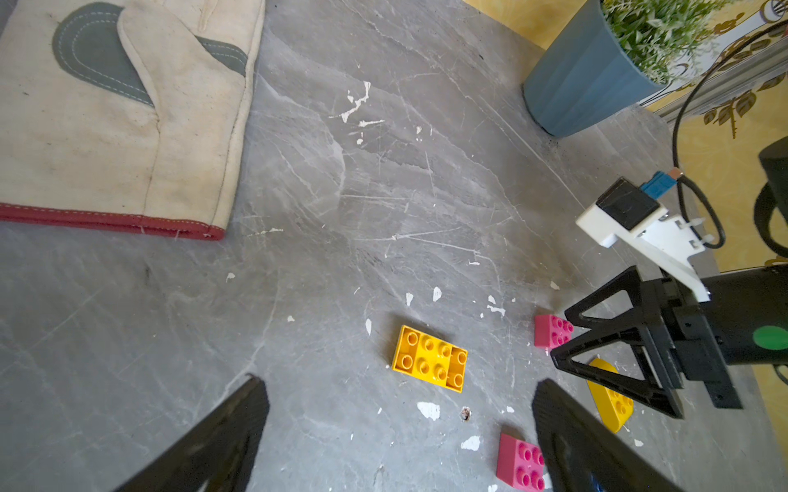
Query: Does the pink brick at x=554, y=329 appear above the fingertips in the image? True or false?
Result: true
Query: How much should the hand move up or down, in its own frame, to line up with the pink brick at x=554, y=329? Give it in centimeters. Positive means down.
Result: 12.2
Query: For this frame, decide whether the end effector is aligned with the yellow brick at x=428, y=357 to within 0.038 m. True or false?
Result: false
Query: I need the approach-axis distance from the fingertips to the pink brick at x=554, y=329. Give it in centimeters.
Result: 15.5
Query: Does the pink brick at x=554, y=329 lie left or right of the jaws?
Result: right
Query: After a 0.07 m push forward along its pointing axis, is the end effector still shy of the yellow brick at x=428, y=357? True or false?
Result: true
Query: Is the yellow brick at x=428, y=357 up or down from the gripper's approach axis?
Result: down
